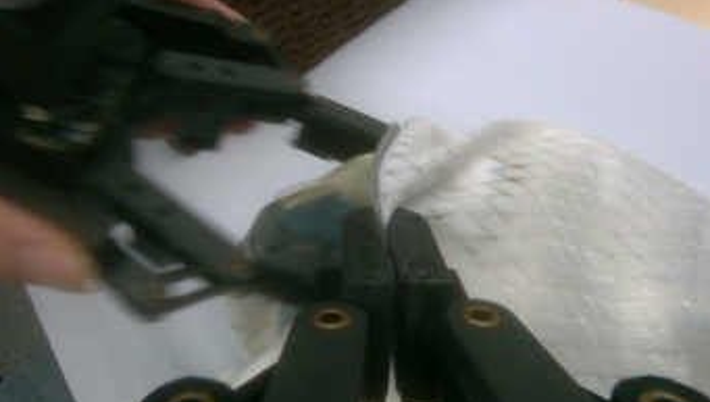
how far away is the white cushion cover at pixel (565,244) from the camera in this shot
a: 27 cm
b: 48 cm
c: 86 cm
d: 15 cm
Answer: d
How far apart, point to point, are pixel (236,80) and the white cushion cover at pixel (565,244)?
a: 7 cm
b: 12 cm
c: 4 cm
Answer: b
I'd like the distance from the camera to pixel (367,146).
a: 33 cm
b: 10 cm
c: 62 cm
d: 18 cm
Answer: d
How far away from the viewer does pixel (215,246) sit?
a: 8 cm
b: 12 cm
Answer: b
